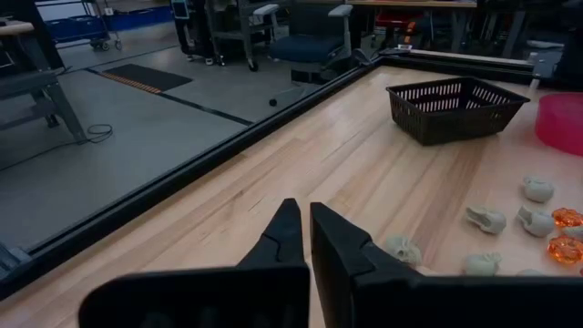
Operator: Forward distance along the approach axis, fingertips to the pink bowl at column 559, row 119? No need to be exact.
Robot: 0.28 m
